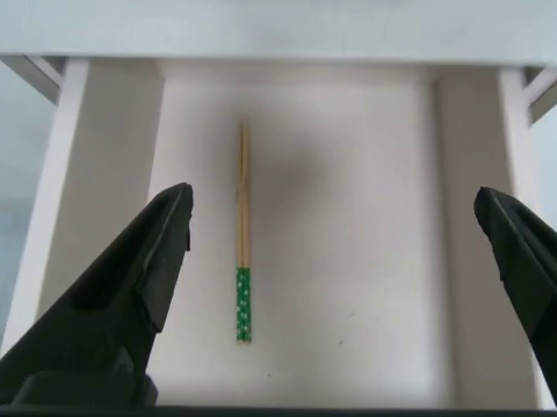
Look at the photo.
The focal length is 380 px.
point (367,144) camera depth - 42.9 cm
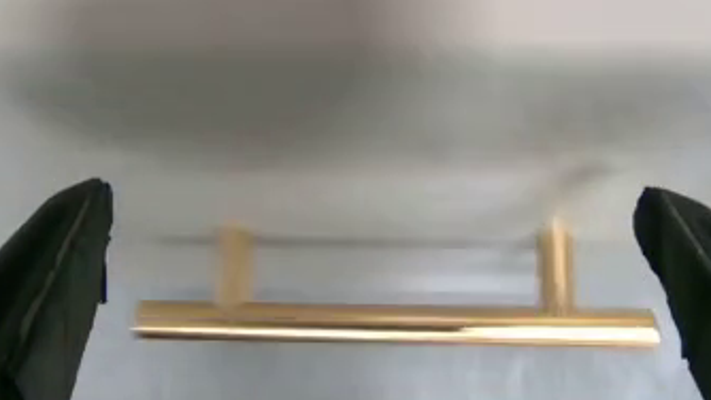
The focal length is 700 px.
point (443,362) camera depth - 63.2 cm
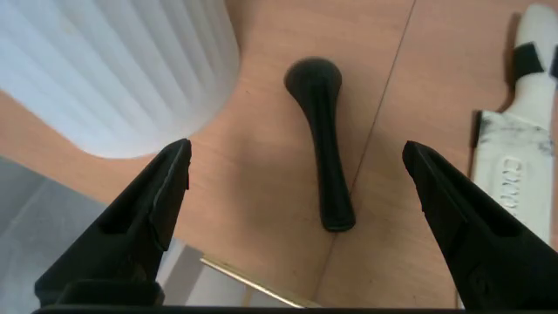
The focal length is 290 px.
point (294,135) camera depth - 24.5 cm
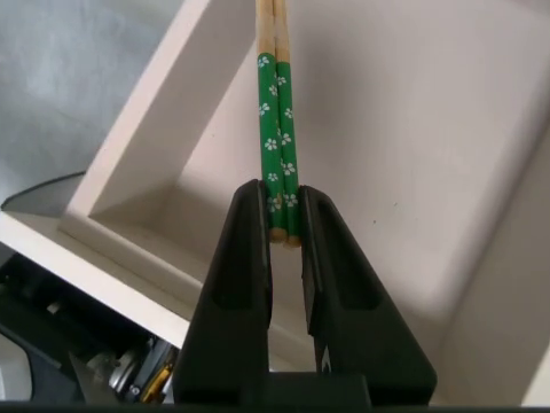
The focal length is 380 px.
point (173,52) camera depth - 28.3 cm
